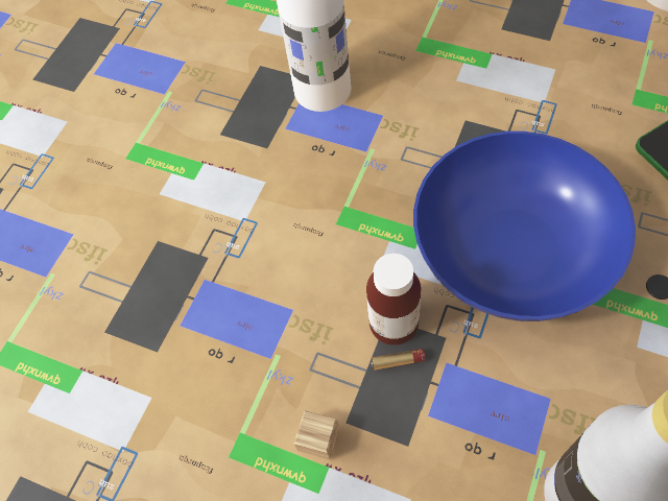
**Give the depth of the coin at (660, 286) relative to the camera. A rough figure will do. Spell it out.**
Six hundred eight millimetres.

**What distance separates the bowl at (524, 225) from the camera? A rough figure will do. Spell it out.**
Six hundred forty-five millimetres.

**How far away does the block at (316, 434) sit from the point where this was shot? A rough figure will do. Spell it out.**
Five hundred forty-seven millimetres.

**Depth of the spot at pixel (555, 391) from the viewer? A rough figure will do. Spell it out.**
Five hundred seventy-four millimetres.

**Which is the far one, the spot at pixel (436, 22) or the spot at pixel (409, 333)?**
The spot at pixel (436, 22).

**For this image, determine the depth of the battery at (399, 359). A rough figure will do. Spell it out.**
Five hundred eighty-eight millimetres.

